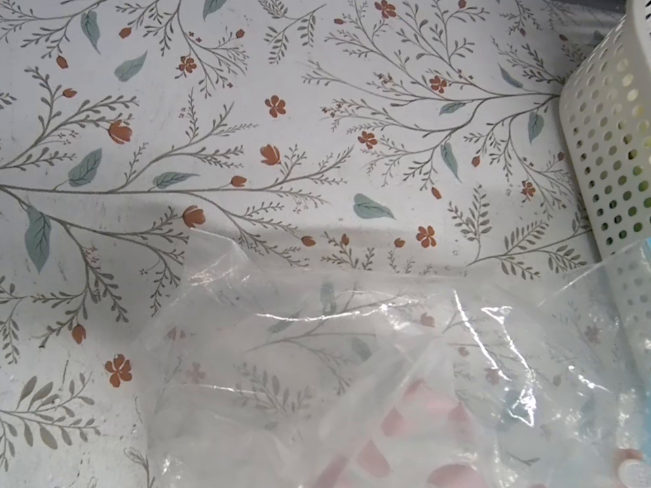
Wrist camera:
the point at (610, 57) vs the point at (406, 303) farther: point at (610, 57)
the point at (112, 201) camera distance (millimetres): 273
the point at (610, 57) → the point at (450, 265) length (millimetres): 183
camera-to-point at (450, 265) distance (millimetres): 363
